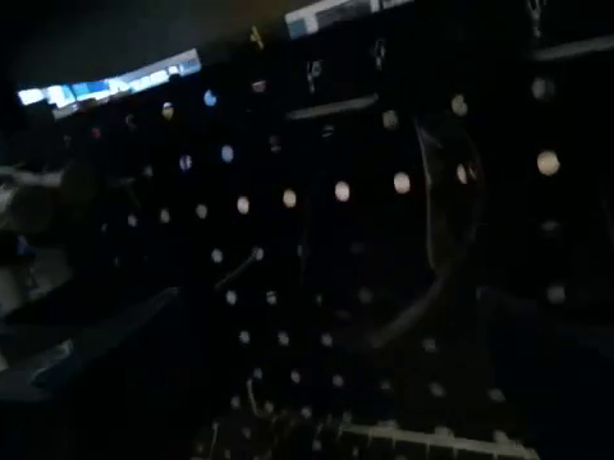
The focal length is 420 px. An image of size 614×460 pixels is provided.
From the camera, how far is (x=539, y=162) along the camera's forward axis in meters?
0.182

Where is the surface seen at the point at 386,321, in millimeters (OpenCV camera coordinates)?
(47, 53, 243)

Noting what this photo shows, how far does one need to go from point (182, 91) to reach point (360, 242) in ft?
0.435

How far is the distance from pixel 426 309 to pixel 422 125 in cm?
10.0

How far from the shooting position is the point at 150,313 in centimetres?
8.7

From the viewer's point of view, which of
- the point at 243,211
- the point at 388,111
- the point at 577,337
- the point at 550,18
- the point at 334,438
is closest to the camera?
the point at 577,337

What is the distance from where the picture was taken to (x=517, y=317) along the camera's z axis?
92 mm

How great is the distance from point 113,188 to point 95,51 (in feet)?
0.329

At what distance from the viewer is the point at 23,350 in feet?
0.682

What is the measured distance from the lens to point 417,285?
0.226m

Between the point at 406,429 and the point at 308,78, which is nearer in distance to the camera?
the point at 308,78

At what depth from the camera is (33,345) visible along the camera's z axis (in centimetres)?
20.9

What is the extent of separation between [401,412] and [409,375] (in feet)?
0.105

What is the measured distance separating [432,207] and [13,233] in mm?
202

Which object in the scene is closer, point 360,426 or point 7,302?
point 7,302

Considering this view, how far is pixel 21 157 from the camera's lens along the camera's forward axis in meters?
0.307

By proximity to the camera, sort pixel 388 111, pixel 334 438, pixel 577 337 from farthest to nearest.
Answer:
1. pixel 334 438
2. pixel 388 111
3. pixel 577 337

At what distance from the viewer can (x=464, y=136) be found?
189 millimetres

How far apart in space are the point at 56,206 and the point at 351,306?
6.69 inches

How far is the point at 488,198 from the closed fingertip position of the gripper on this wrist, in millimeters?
121

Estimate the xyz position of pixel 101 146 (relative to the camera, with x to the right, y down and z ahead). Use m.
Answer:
(-0.138, -0.056, 0.273)

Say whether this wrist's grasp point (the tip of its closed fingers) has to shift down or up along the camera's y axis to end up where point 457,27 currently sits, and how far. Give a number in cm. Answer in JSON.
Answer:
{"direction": "up", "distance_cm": 10.4}

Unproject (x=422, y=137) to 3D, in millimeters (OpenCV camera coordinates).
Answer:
(54, -43, 196)

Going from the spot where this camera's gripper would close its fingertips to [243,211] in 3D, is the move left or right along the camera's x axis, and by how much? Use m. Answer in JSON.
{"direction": "left", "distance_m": 0.045}

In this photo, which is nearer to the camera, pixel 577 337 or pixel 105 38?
pixel 577 337

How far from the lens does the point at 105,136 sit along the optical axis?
0.268 m

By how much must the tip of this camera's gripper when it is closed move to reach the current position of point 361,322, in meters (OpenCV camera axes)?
(0.026, 0.037, 0.141)
